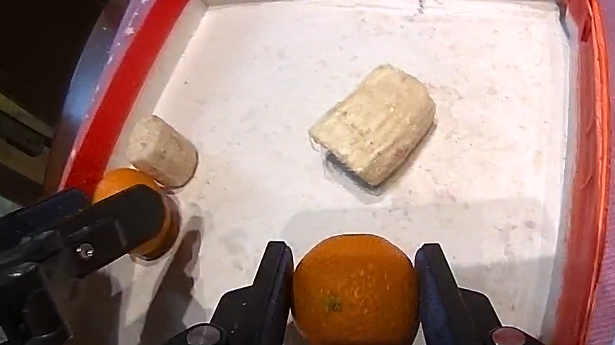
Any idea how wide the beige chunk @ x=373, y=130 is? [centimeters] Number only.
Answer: 3.6
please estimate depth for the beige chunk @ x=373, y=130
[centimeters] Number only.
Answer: 13.1
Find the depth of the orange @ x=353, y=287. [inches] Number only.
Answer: 3.9
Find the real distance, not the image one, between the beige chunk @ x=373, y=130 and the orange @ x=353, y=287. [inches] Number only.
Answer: 2.0
